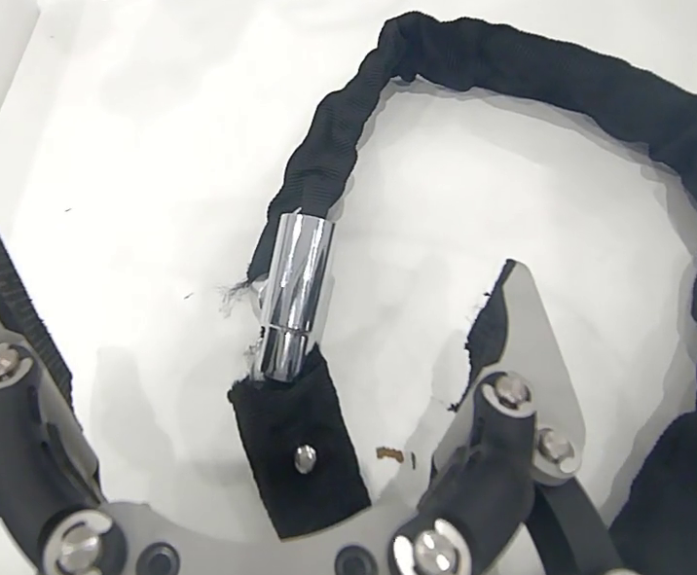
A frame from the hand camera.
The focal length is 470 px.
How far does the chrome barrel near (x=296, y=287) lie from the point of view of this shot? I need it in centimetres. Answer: 13.7 cm
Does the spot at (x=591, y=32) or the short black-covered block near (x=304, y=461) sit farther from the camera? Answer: the spot at (x=591, y=32)
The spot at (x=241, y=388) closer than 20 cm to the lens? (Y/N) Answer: Y
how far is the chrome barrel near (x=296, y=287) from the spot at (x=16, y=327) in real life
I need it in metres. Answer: 0.074 m
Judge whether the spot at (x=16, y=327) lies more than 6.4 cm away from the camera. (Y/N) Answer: Y
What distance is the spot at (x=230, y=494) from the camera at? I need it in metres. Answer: 0.145 m
